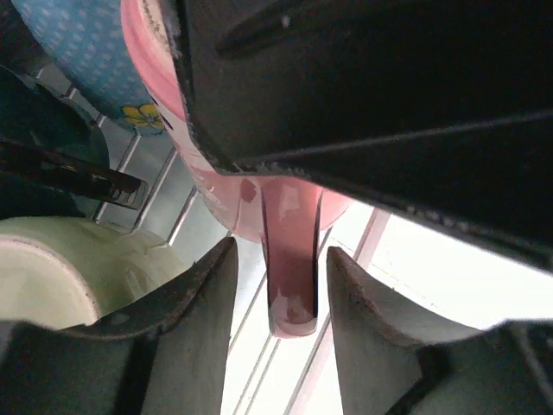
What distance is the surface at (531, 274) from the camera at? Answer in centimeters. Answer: Somewhere near 24.9cm.
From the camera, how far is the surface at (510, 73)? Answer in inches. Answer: Roughly 1.3in.
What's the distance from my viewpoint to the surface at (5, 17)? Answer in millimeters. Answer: Depth: 165mm.
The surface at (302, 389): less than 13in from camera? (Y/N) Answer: Y
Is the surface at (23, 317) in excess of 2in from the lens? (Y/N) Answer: Y
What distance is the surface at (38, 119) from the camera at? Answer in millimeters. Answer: Approximately 152mm.
